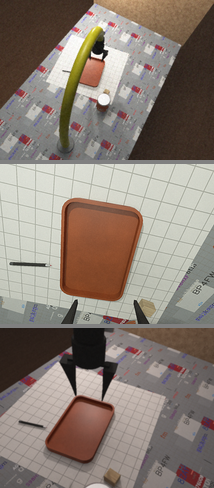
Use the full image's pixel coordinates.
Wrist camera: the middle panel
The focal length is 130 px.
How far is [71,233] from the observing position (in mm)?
244

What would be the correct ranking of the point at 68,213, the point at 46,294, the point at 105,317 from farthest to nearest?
the point at 105,317 > the point at 46,294 > the point at 68,213

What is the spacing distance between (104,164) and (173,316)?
375 millimetres

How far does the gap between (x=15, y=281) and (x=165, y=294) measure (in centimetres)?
34.5

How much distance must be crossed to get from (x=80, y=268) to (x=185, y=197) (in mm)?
235

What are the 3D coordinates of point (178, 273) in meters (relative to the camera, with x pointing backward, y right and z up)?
(-0.276, 0.152, -0.064)

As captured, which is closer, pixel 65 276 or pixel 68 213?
pixel 68 213

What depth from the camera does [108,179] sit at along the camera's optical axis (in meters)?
0.21

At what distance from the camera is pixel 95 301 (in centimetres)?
31.5

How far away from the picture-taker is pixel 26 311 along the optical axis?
0.34 m

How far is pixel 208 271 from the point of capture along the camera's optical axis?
27.2 centimetres

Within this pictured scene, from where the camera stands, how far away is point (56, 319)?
0.35 meters

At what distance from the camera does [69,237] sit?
9.75 inches

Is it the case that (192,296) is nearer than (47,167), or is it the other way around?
(47,167)

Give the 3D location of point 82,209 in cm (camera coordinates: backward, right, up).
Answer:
(-22.6, -4.2, 6.0)

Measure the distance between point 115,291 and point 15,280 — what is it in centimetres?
23.0

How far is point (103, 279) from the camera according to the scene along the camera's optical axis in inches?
11.21
